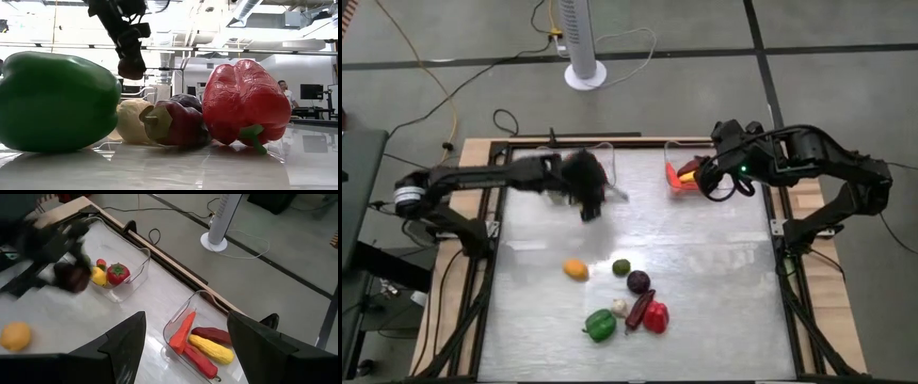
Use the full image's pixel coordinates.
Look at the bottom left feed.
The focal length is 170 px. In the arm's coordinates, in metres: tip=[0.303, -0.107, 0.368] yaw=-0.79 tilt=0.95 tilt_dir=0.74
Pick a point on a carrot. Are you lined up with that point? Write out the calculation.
Carrot: pixel (182, 331)
Going straight down, the gripper lands at: (167, 380)
Gap right in the image: about 0.036 m
Gap up in the image: about 0.109 m
Image right, in the arm's axes = (cos(yaw), sin(yaw)) = (cos(-0.79), sin(-0.79)) = (0.704, -0.710)
Image up, in the arm's axes = (-sin(yaw), cos(yaw)) = (0.710, 0.704)
Move = gap right * image right + gap up * image up = 0.036 * (0.704, -0.710) + 0.109 * (0.710, 0.704) = (0.103, 0.051) m
Goal = tip + move = (0.303, -0.107) + (0.103, 0.051) = (0.406, -0.056) m
Length of the move = sqrt(0.103^2 + 0.051^2) = 0.115 m
Lined up (within 0.02 m)? 0.115 >= 0.02, so no
